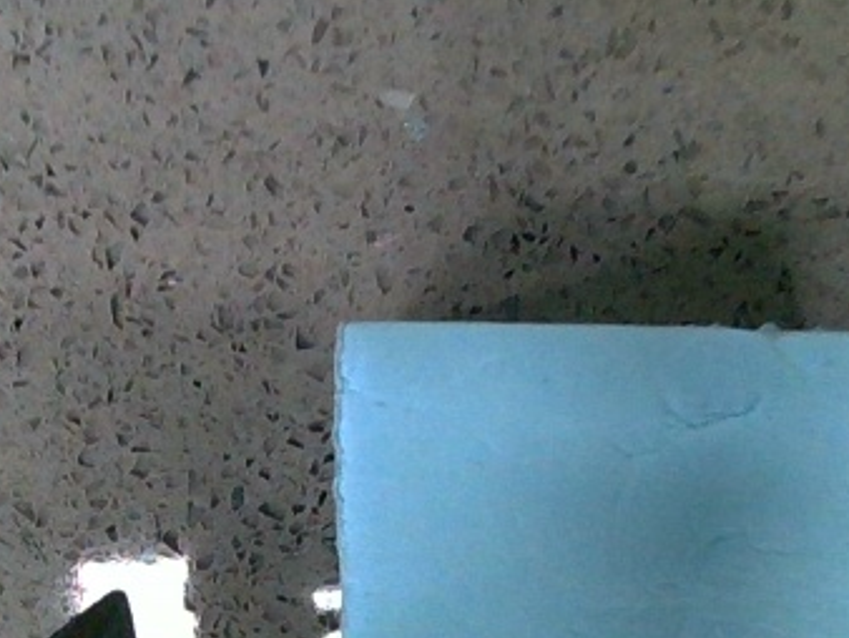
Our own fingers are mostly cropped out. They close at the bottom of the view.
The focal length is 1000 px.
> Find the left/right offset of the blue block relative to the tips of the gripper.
Right by 1.1 cm.
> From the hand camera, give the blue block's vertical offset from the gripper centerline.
Up by 1.6 cm.
